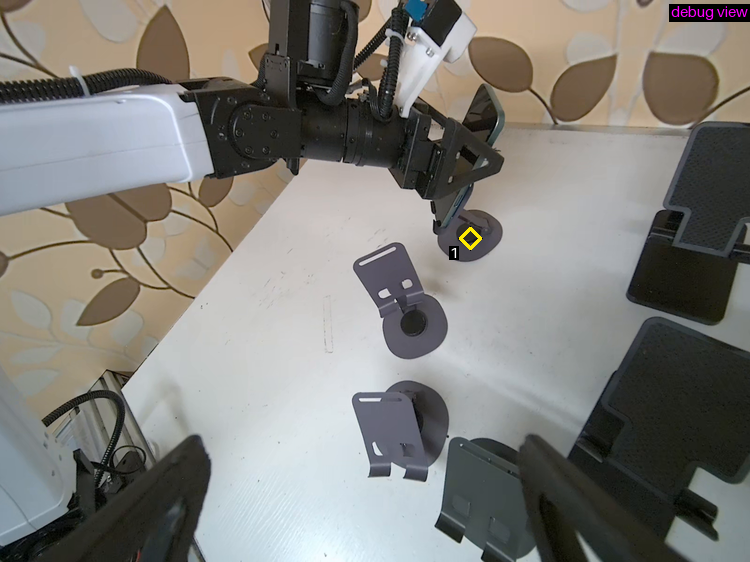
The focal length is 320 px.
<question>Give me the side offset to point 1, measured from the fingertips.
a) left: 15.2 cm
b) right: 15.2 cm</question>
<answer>b</answer>
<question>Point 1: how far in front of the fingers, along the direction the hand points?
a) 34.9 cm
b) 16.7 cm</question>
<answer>a</answer>
